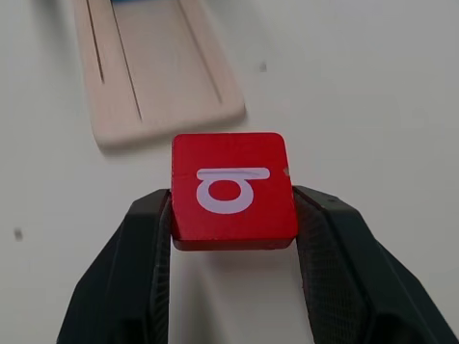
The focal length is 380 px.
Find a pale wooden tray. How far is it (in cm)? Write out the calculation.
Pixel: (160, 77)
Edges: (79, 42), (207, 20)
Span in pixels = √((207 − 79)² + (42 − 20)²) = 130 px
True span ≈ 6.1 cm
Distance = focal length × true span / span in pixels = 380 × 6.1 / 130 = 17.8 cm
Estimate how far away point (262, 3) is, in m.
0.196
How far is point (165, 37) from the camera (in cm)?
17.8
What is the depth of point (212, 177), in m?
0.097
